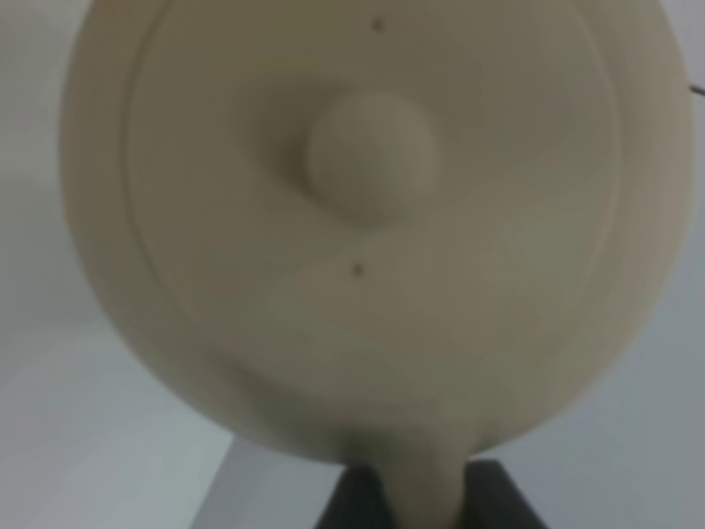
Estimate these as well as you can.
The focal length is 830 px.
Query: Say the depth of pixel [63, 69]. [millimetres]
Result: ~187 millimetres
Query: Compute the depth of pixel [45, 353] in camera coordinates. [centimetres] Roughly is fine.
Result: ~22 centimetres
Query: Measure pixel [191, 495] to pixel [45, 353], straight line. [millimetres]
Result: ~113 millimetres
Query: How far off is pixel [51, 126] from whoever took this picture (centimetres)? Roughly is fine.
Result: ~19 centimetres
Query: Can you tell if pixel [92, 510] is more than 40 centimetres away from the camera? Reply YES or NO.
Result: NO
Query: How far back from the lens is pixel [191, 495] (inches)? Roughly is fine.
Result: ~12 inches
